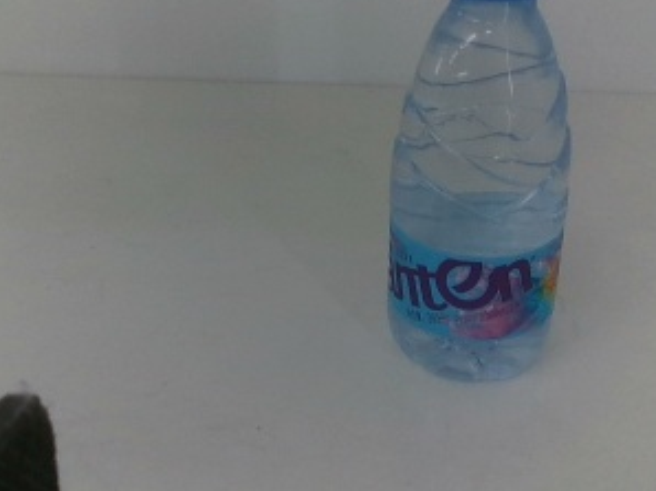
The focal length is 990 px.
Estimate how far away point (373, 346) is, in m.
0.403
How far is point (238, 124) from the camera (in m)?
0.590
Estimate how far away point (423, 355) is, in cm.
38.4
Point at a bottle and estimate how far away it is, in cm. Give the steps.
Position in the image: (480, 157)
Edge pixels: (395, 150), (568, 159)
Size in the image = √((568 − 395)² + (159 − 150)²) = 173 px
Actual size ≈ 6.1 cm
Depth = focal length × actual size ÷ size in the image = 990 × 6.1 ÷ 173 = 34.9 cm
